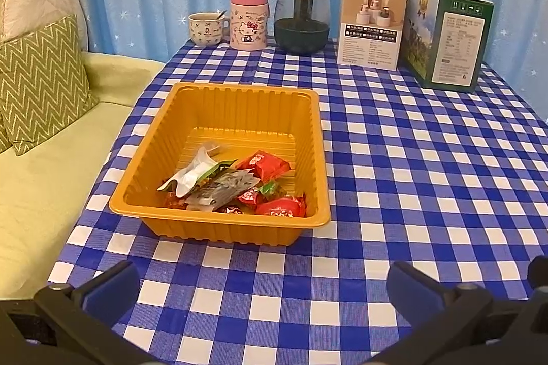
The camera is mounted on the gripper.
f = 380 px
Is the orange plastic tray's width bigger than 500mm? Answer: Nope.
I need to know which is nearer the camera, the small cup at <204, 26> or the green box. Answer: The green box.
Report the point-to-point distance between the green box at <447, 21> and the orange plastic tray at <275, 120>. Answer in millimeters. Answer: Approx. 395mm.
